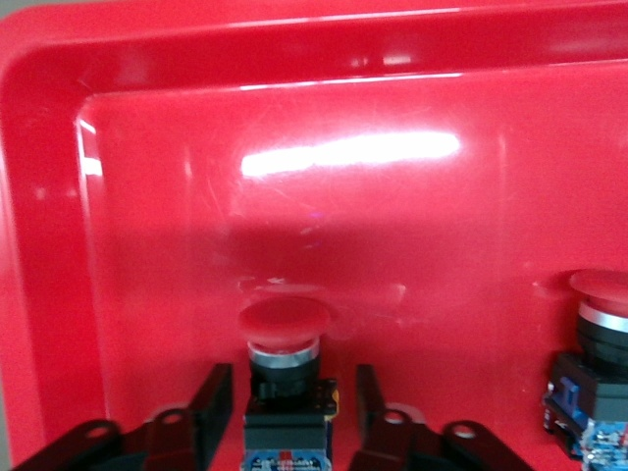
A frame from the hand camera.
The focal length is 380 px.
### Straight-line distance, gripper fingertips to the red button at column 285, row 367? Measure in cm.
Roughly 2.4 centimetres

